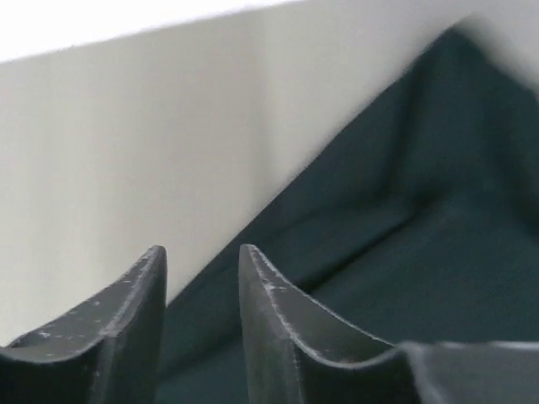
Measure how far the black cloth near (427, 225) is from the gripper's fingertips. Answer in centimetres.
Around 12.7 centimetres
